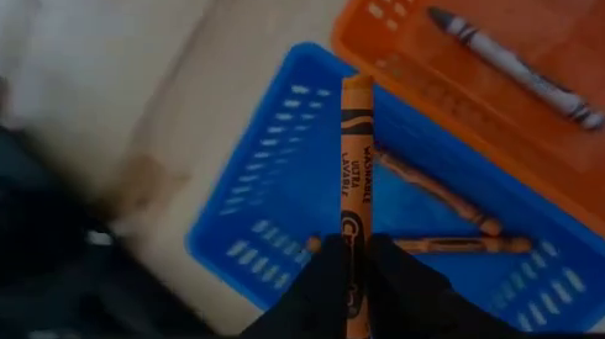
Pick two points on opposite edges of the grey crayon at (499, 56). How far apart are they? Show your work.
Actual span: about 9.5 cm
Endpoints: (429, 9), (602, 126)
Apparent span = sqrt((602 - 429)^2 + (126 - 9)^2) = 209 px
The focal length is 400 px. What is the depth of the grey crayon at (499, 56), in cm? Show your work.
Distance = focal length * actual span / apparent span = 400 * 9.5 / 209 = 18.2 cm
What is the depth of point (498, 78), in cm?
19.0
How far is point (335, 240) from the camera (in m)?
0.10
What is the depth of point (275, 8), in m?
0.21
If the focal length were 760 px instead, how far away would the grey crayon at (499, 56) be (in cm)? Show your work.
Distance = focal length * actual span / apparent span = 760 * 9.5 / 209 = 34.5 cm
